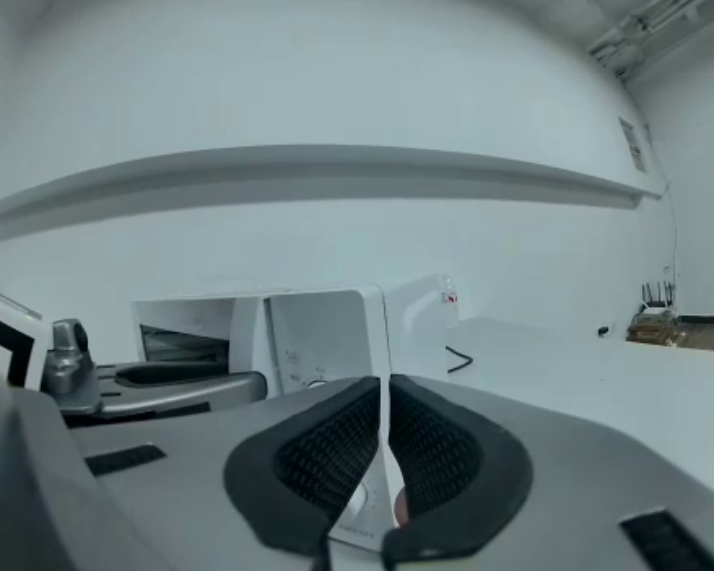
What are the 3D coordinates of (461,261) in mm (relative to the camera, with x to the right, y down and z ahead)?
(457, -102, 1016)

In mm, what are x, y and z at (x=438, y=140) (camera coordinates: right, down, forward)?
(311, -569, 828)

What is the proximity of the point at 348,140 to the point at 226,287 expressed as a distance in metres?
0.679

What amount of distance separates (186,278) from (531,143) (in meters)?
1.648

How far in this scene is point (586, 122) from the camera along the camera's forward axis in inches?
40.72

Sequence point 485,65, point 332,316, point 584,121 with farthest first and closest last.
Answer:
point 584,121 > point 485,65 > point 332,316

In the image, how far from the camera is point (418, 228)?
3.210ft

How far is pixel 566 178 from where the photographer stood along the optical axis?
1.078 meters

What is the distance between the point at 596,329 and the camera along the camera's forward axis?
4.016 feet

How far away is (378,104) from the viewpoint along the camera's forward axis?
0.788m

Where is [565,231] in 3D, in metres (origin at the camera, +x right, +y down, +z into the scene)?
(1.246, -0.296, 1.144)

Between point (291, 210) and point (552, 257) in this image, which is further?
point (552, 257)

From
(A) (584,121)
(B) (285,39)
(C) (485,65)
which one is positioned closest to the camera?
(B) (285,39)

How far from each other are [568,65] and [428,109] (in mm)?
1674

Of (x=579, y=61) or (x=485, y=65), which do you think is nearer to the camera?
(x=485, y=65)

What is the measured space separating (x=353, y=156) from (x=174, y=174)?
2.333 ft

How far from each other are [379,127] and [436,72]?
1.541ft

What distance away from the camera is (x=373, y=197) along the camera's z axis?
0.943 m

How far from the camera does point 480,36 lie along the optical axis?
88.0 centimetres

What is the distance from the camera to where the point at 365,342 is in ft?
0.483

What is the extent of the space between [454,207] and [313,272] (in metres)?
0.676

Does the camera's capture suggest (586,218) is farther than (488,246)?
Yes

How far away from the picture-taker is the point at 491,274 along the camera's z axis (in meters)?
1.047
